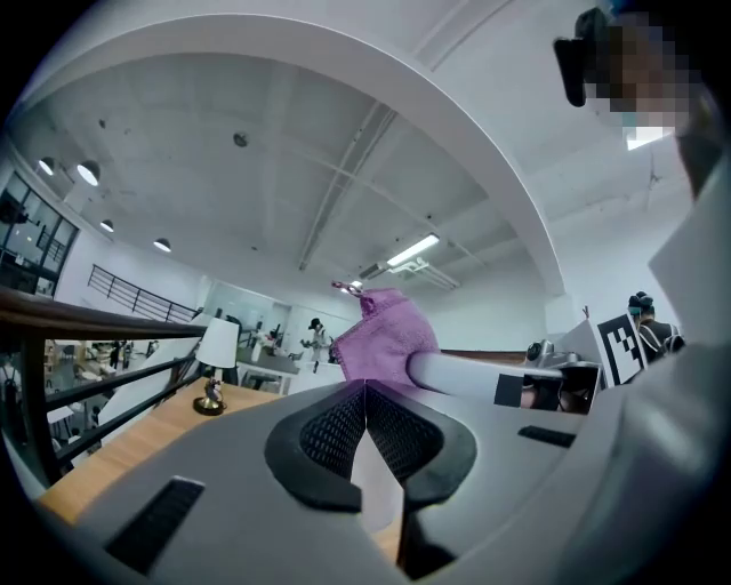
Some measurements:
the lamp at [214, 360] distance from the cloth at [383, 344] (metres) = 0.710
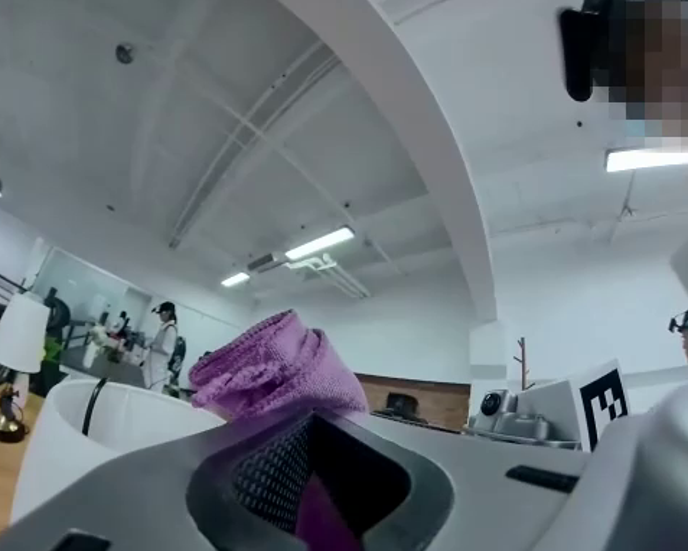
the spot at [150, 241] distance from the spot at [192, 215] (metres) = 2.149
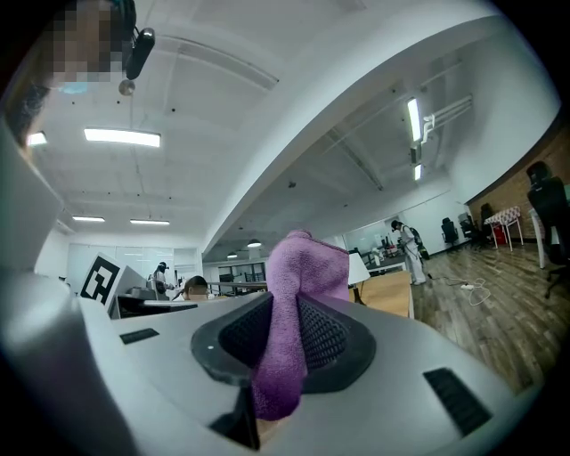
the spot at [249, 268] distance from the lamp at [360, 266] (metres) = 5.933
